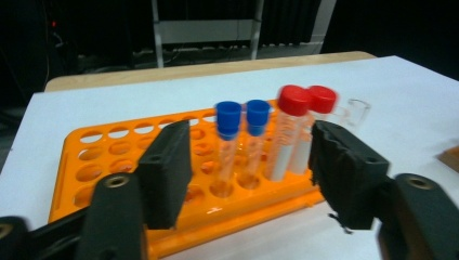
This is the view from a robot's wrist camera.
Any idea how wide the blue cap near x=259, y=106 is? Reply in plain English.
A gripper closing on the blue cap near x=259, y=106 needs an opening of about 0.013 m.
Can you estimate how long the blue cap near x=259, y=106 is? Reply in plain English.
Along its longest axis, the blue cap near x=259, y=106 measures 0.023 m.
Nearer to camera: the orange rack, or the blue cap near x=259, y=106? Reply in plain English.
Comparing the orange rack with the blue cap near x=259, y=106, the nearer to the camera is the blue cap.
